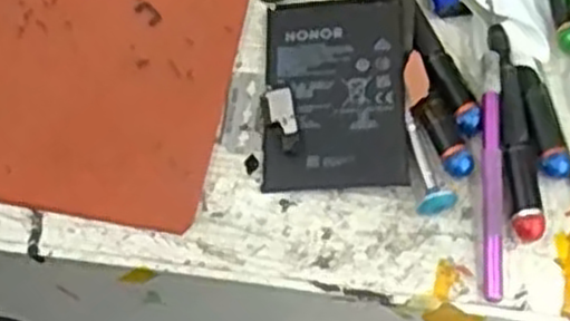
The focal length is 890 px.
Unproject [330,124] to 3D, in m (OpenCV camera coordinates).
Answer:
(0.021, -0.016, 0.402)

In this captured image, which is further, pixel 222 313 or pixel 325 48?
pixel 222 313

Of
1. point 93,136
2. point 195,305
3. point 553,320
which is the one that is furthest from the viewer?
point 195,305

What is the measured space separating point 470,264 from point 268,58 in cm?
13.7

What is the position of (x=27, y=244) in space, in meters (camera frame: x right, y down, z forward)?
(-0.111, 0.036, 0.386)

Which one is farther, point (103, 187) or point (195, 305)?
point (195, 305)

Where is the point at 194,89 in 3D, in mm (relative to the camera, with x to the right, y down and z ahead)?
(-42, -33, 418)

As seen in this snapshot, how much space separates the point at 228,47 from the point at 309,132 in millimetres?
63

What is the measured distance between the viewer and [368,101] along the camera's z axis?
15.91 inches

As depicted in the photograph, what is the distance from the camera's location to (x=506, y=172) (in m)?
0.39

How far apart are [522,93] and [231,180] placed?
0.14 m

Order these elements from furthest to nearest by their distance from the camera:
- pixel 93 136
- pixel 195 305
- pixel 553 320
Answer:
pixel 195 305 > pixel 93 136 > pixel 553 320

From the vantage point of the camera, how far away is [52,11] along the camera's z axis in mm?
438

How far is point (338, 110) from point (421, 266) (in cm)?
8.0

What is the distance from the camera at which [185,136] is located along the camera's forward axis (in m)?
0.41

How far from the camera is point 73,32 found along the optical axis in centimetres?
43.0

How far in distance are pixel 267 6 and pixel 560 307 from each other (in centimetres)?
20.0

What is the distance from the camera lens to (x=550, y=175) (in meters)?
0.40

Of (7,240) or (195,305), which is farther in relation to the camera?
(195,305)

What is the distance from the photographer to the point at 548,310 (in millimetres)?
373

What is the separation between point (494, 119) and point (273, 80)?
104 mm

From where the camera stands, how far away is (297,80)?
16.28 inches

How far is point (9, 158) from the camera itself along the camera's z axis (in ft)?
1.31
